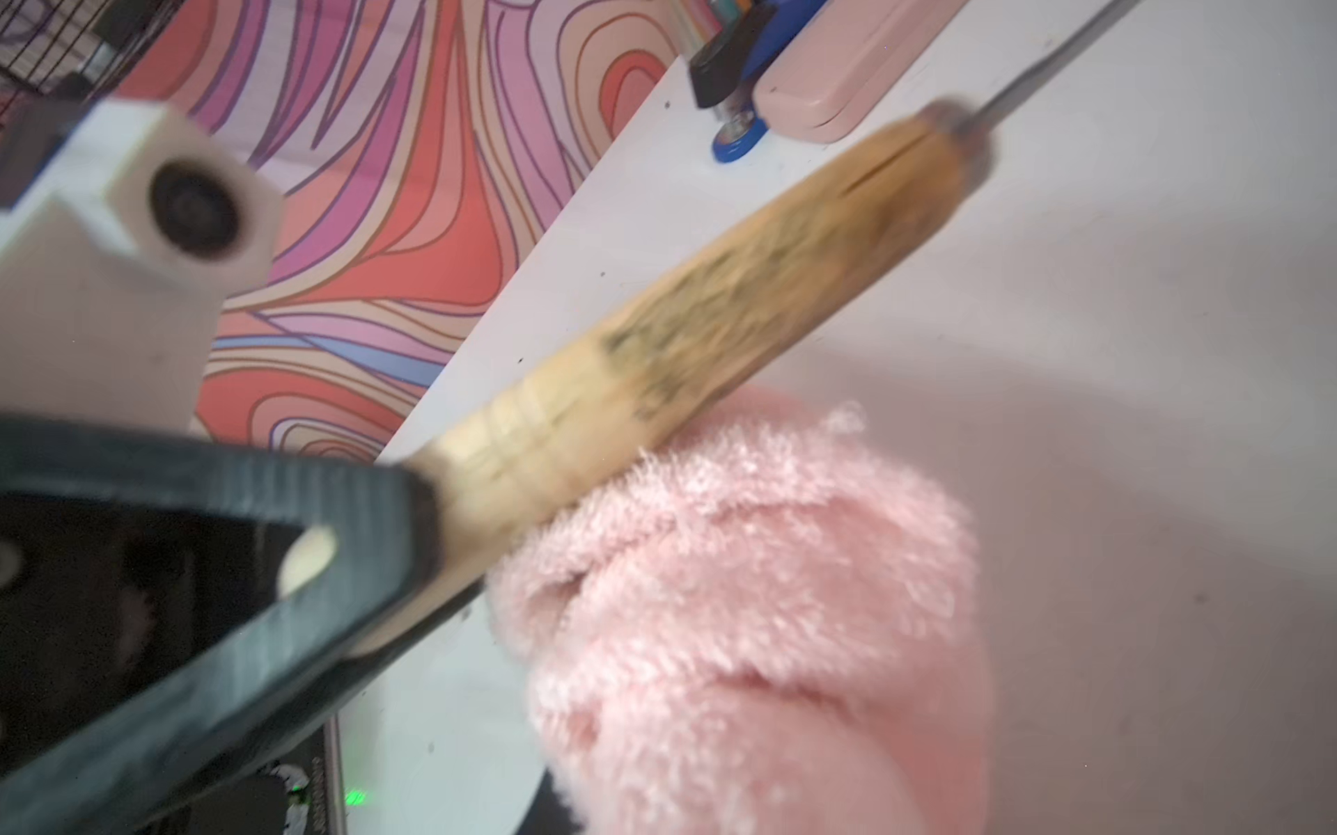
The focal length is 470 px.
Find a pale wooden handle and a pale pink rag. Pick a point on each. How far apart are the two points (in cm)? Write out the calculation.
Pale wooden handle: pixel (596, 407), depth ≈ 7.3 cm
Pale pink rag: pixel (735, 618), depth ≈ 5.6 cm
Offset in the image plane ≈ 3.0 cm
Depth offset = 7.3 - 5.6 = 1.7 cm
Total distance = sqrt(offset in the image plane^2 + depth offset^2) = sqrt(3.0^2 + 1.7^2) = 3.4 cm
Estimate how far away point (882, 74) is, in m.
0.276
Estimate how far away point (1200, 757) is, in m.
0.116
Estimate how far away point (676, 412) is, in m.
0.075
